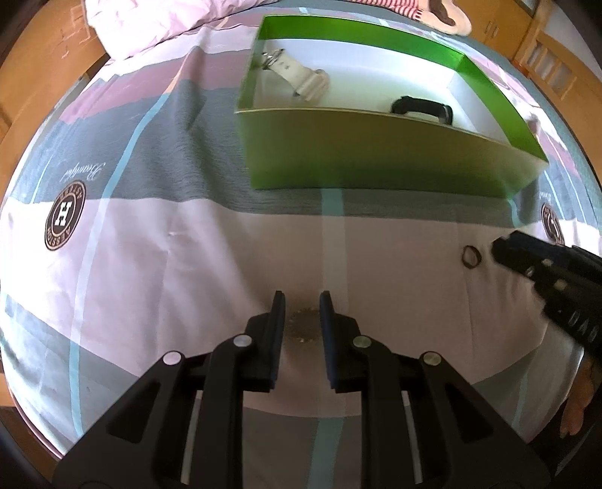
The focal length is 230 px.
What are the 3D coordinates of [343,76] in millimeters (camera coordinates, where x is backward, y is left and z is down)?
(-224, -51, -195)

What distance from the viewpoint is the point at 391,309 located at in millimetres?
135

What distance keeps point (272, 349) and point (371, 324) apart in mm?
77

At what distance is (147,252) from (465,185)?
0.259 m

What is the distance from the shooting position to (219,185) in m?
0.160

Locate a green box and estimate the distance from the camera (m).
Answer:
[376, 158], 0.132 m

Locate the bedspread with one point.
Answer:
(151, 293)

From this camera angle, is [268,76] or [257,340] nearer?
[257,340]

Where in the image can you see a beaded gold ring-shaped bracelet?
(303, 329)

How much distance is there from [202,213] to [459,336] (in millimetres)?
205

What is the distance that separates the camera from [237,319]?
5.06 inches

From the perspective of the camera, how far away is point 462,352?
0.124 m

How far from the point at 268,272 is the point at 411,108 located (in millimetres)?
218

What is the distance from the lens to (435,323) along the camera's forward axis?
132mm

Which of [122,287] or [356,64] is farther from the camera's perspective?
[356,64]

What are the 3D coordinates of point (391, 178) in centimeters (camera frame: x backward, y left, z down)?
(-15.3, -6.5, -4.4)

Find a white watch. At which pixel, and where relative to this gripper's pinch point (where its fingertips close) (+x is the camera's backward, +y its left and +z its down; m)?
(301, 73), offset (-0.019, -0.001, -0.165)

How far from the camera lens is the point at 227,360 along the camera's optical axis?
0.216 ft

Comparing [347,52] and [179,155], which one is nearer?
[179,155]

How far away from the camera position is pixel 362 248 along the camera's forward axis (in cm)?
14.9

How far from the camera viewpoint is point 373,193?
0.165m
